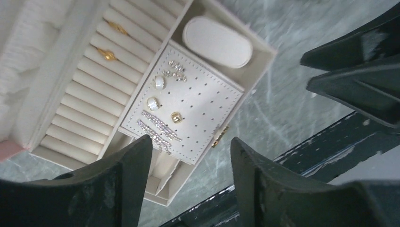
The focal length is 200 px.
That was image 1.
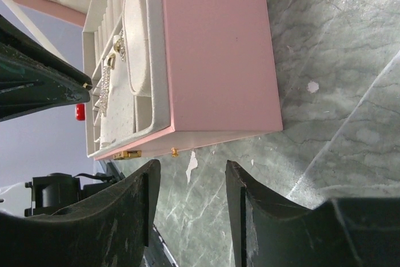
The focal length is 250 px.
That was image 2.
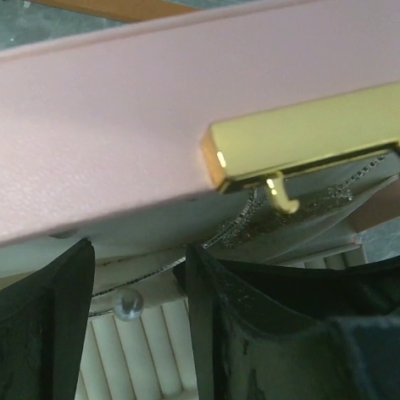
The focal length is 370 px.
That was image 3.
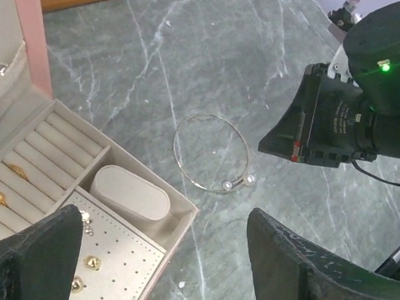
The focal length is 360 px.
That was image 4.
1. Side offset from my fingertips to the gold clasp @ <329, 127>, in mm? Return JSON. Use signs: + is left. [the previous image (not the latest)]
{"left_mm": -50}
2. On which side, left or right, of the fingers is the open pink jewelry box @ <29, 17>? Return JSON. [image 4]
{"answer": "left"}
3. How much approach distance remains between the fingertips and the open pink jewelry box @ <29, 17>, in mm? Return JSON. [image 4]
{"answer_mm": 168}
